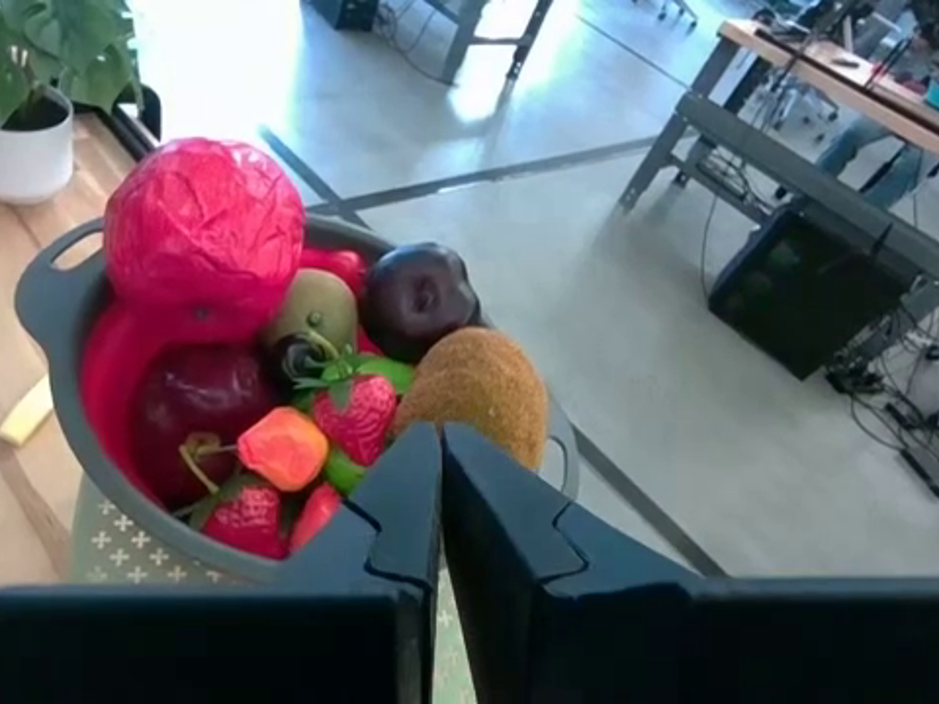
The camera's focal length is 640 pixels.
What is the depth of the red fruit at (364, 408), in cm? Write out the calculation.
Real size ≈ 3.1 cm
Endpoints: (332, 441), (390, 383)
Apparent size = √((390 − 332)² + (441 − 383)²) = 82 px
Depth = focal length × real size ÷ apparent size = 640 × 3.1 ÷ 82 = 24.2 cm
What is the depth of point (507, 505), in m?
0.075
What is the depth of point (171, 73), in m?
2.645
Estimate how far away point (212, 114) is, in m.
2.506
